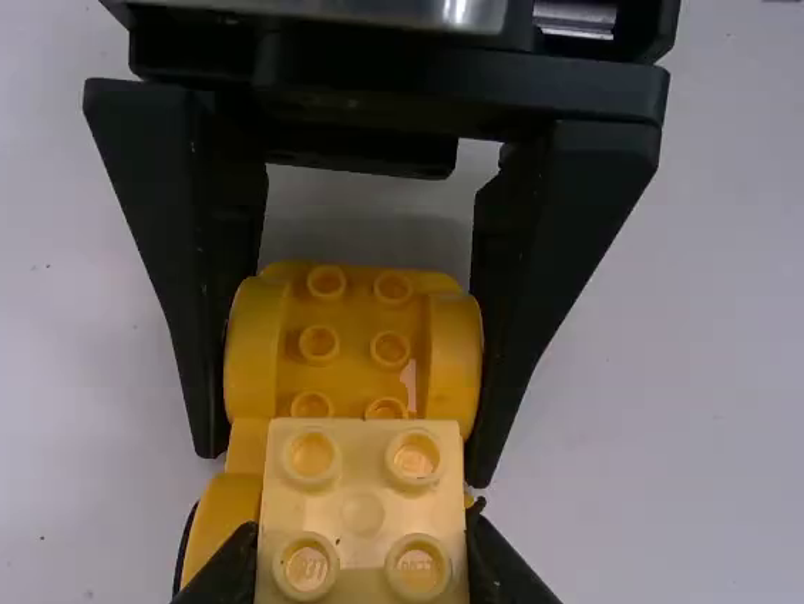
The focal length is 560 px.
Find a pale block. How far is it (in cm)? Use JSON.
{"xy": [363, 479], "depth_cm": 8.8}
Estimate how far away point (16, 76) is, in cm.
19.1
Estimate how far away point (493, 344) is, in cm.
11.4
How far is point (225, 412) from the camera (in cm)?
13.0
